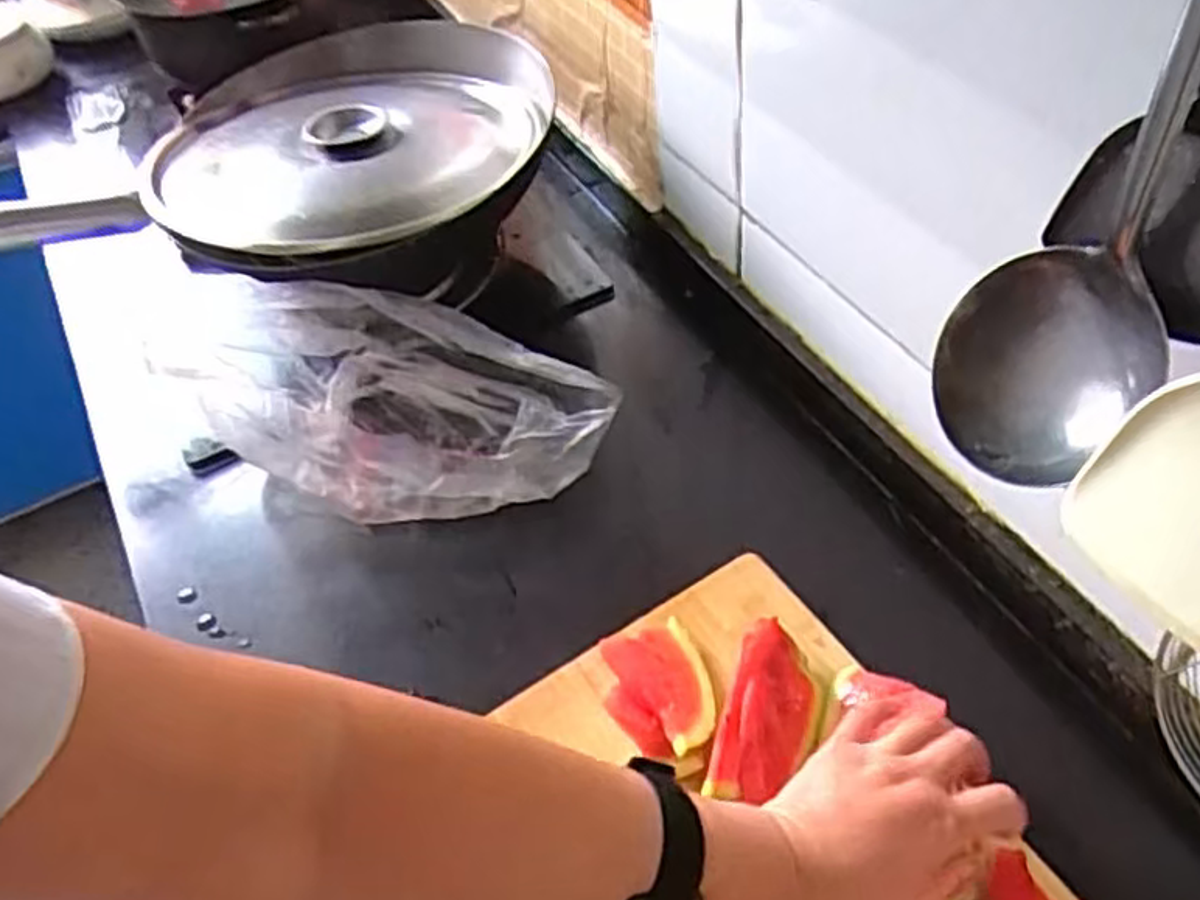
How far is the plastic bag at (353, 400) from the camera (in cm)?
75.5
